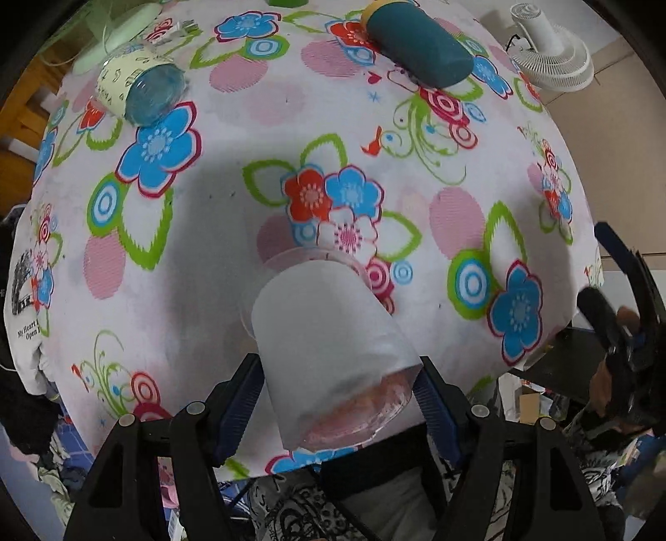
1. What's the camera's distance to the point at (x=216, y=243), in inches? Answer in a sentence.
From where the picture was taken, the point at (x=216, y=243) is about 6 inches away.
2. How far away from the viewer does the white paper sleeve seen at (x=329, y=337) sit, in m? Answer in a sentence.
The white paper sleeve seen at (x=329, y=337) has a depth from the camera of 0.09 metres.
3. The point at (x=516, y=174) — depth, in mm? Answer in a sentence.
Seen from the camera, the point at (x=516, y=174) lies at a depth of 189 millimetres.
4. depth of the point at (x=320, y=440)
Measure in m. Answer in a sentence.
Looking through the camera, the point at (x=320, y=440) is about 0.09 metres away.
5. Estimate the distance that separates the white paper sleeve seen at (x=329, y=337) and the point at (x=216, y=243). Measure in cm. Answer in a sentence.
distance from the white paper sleeve seen at (x=329, y=337) to the point at (x=216, y=243) is roughly 11 centimetres
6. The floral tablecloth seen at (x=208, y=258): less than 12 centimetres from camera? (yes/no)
no
